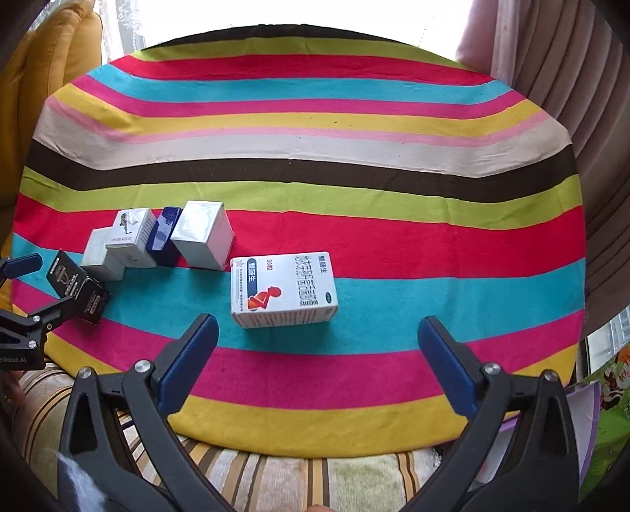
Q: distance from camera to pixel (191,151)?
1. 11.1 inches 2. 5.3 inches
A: 1
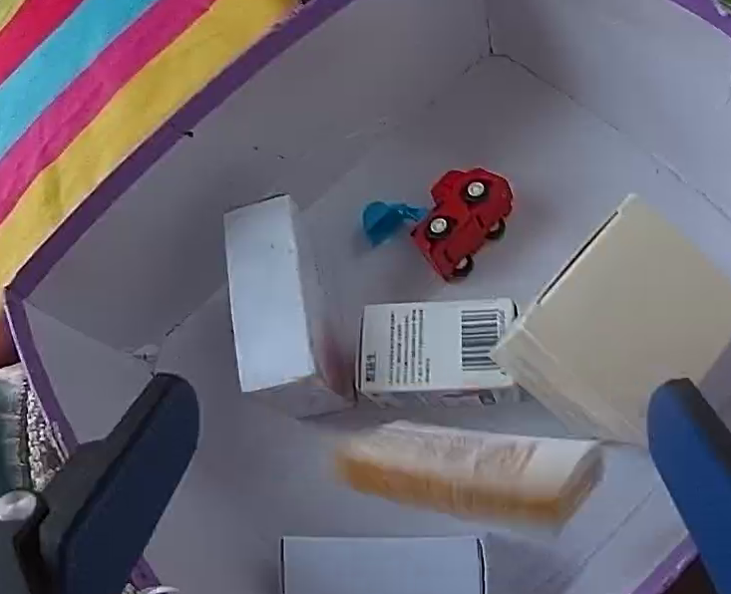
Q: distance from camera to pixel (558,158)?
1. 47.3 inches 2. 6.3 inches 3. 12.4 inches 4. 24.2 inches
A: 3
